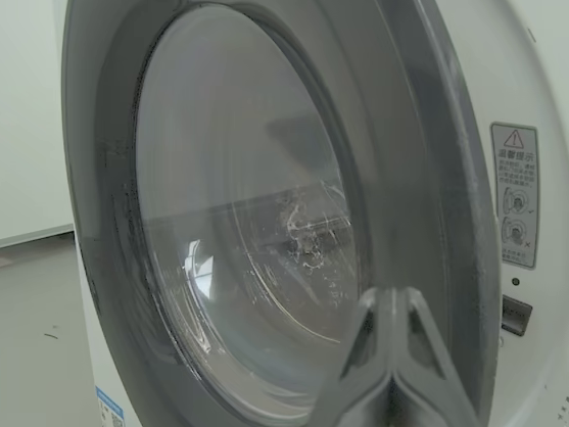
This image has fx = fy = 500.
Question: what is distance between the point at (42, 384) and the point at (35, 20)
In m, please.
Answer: 0.717 metres

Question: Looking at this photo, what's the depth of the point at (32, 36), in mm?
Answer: 1145 millimetres

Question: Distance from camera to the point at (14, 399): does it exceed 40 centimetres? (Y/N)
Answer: Y

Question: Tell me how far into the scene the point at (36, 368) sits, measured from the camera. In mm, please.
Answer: 914 millimetres

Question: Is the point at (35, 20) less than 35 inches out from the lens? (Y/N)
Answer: N

